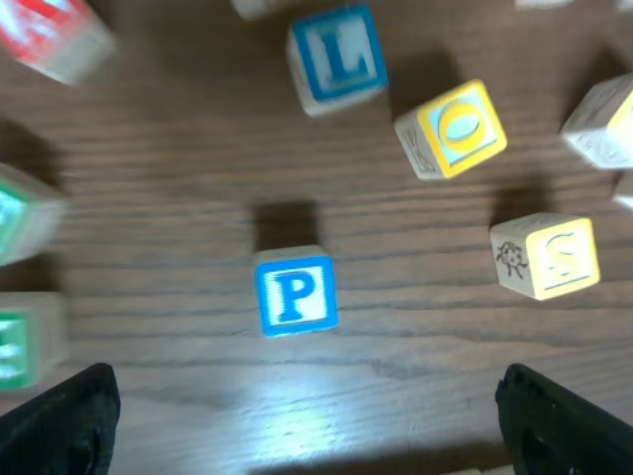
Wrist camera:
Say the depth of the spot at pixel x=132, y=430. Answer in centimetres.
around 19.7 centimetres
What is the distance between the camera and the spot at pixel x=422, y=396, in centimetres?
around 21.6 centimetres
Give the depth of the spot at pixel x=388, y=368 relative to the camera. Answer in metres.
around 0.211 metres
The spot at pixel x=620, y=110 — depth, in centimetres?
around 17.9 centimetres
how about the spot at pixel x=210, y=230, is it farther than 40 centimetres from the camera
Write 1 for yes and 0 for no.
0
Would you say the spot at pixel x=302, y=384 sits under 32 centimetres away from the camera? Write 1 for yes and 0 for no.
1
